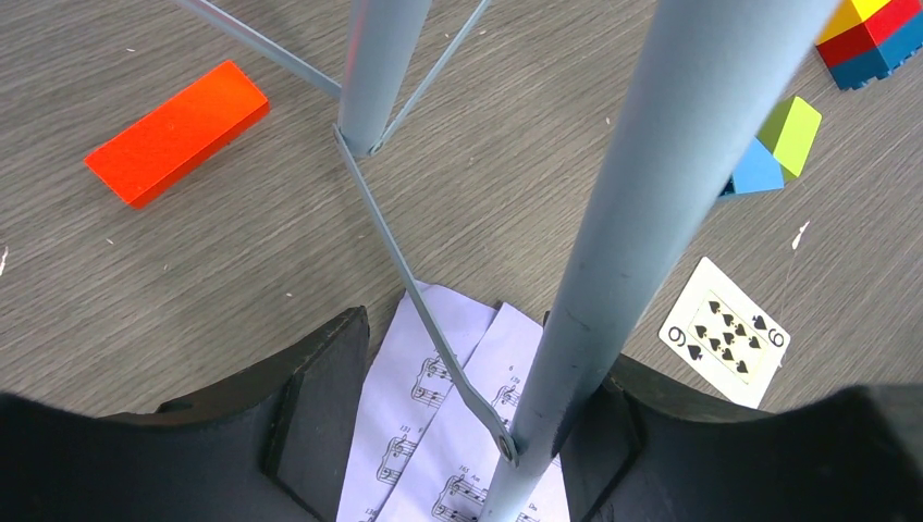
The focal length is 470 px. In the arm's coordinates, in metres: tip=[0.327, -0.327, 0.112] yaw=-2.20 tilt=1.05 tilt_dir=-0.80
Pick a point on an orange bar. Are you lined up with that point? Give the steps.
Orange bar: at (176, 131)
Where the gripper would land if it went straight down: (451, 320)
Error right in the image ~ -0.103 m
Error up in the image ~ 0.084 m
Image right, in the arm's axes = (cos(yaw), sin(yaw)) = (cos(-2.20), sin(-2.20)) = (-0.589, -0.808)
Image up, in the arm's axes = (-sin(yaw), cos(yaw)) = (0.808, -0.589)
Move = error right * image right + error up * image up = -0.103 * (-0.589, -0.808) + 0.084 * (0.808, -0.589) = (0.129, 0.034) m
New position = tip + move = (0.327, -0.327) + (0.129, 0.034) = (0.456, -0.293) m
Length of the move = sqrt(0.129**2 + 0.034**2) = 0.133 m
Lined up (within 0.02 m)? 0.133 >= 0.02, so no
